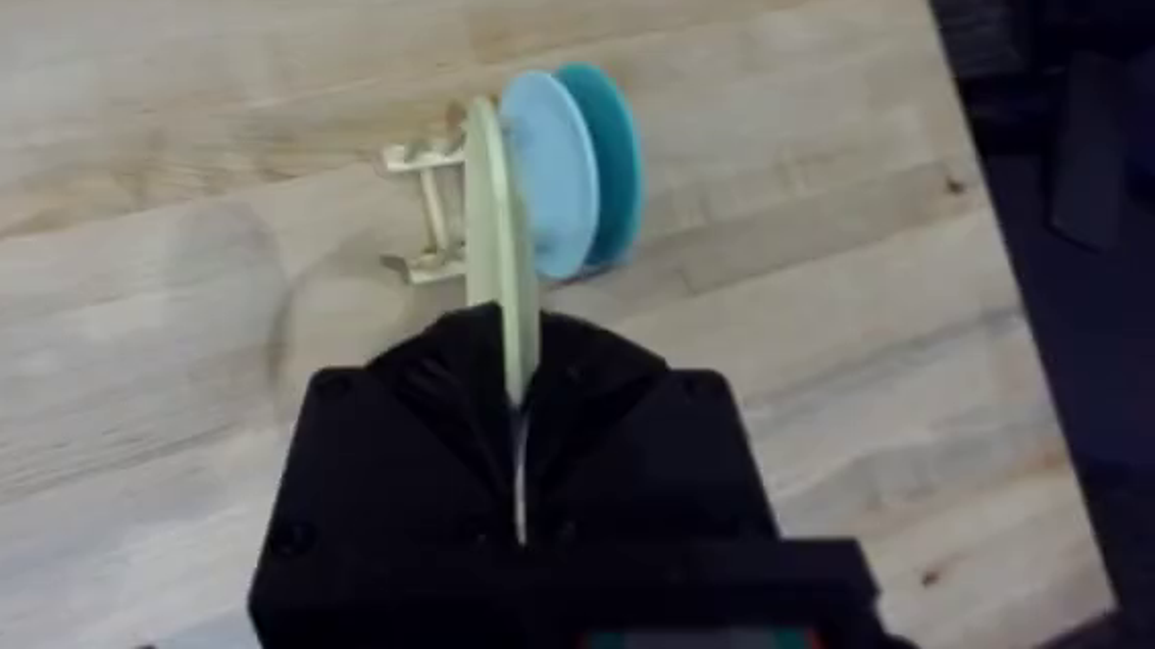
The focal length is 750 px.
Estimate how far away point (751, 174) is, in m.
0.53
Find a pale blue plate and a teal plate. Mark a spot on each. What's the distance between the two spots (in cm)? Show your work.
Pale blue plate: at (554, 174), depth ≈ 41.0 cm
Teal plate: at (609, 143), depth ≈ 39.1 cm
Gap in the image plane ≈ 3.1 cm
Depth gap = 41.0 − 39.1 = 1.9 cm
Straight-line distance = √(gap in the image plane² + depth gap²) = √(3.1² + 1.9²) = 3.6 cm
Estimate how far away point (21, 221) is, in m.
0.41
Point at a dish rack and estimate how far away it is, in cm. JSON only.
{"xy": [435, 205], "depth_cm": 45.9}
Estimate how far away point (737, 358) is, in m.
0.51
